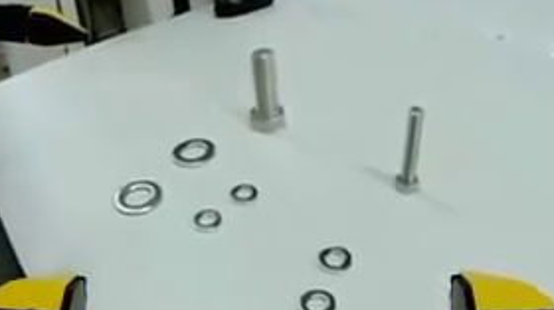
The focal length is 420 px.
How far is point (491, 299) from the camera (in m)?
0.110
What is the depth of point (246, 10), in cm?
69.2
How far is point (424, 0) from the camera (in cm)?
68.9
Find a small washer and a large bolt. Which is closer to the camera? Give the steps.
Small washer: at (139, 198), depth ≈ 28.7 cm
Large bolt: at (268, 115), depth ≈ 35.2 cm
Comparison: 28.7 < 35.2
Closer to the camera: small washer
